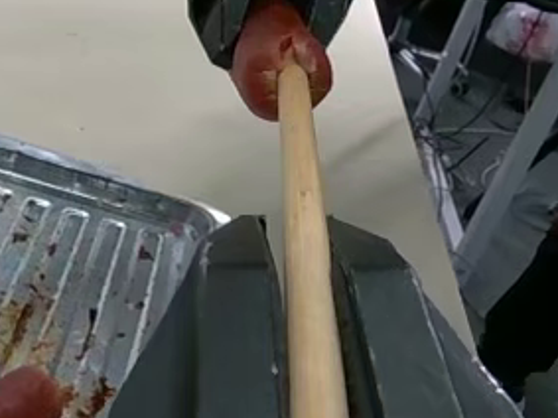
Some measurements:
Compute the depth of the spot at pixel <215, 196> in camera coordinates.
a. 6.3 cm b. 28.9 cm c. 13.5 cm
b
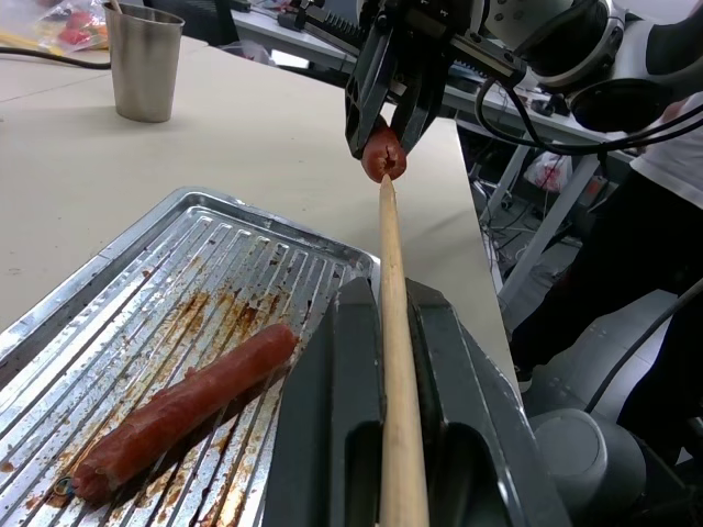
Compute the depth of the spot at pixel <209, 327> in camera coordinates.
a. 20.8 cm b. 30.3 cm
a
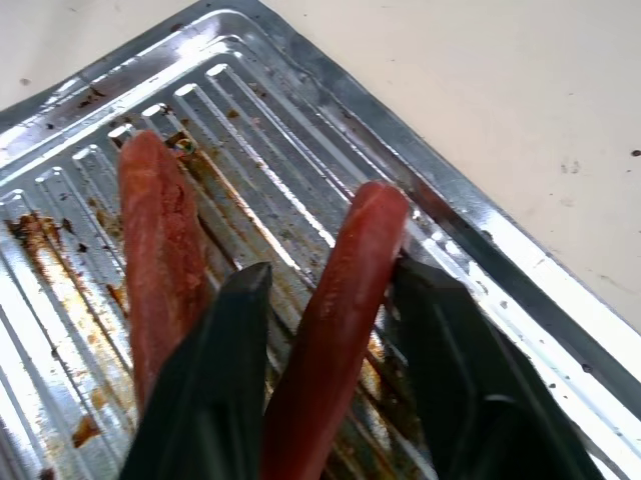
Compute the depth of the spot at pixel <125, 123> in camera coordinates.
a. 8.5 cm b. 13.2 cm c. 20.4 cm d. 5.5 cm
b
